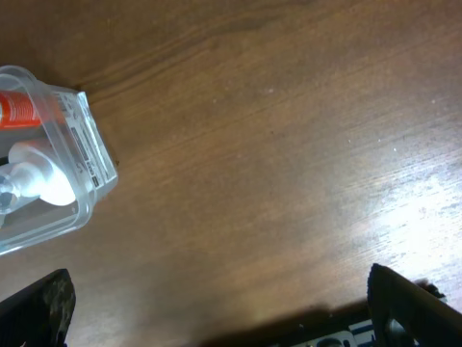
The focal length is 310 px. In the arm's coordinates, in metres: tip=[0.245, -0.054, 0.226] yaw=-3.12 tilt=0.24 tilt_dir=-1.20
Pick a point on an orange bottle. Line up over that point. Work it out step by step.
Orange bottle: at (0, 105)
Where the gripper would land: (229, 161)
Offset right in the picture ≈ -0.149 m
Offset up in the picture ≈ 0.054 m
Picture right, in the arm's axes = (cos(yaw), sin(yaw)) = (cos(-3.12), sin(-3.12)) = (-1.000, -0.022)
Picture up, in the arm's axes = (-sin(yaw), cos(yaw)) = (0.022, -1.000)
Move = offset right · picture right + offset up · picture up = -0.149 · (-1.000, -0.022) + 0.054 · (0.022, -1.000) = (0.150, -0.051) m
New position = tip + move = (0.245, -0.054) + (0.150, -0.051) = (0.395, -0.105) m
Length of the move = √(0.150² + (-0.051)²) = 0.158 m
Lined up already (within 0.02 m)? 0.158 ≥ 0.02, so no
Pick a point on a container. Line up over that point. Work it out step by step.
Container: at (87, 144)
Where the gripper would land: (229, 161)
Offset right in the picture ≈ -0.132 m
Offset up in the picture ≈ 0.021 m
Picture right, in the arm's axes = (cos(yaw), sin(yaw)) = (cos(-3.12), sin(-3.12)) = (-1.000, -0.022)
Picture up, in the arm's axes = (-sin(yaw), cos(yaw)) = (0.022, -1.000)
Move = offset right · picture right + offset up · picture up = -0.132 · (-1.000, -0.022) + 0.021 · (0.022, -1.000) = (0.132, -0.018) m
New position = tip + move = (0.245, -0.054) + (0.132, -0.018) = (0.377, -0.072) m
Length of the move = √(0.132² + (-0.018)²) = 0.133 m
Lined up already (within 0.02 m)? 0.133 ≥ 0.02, so no
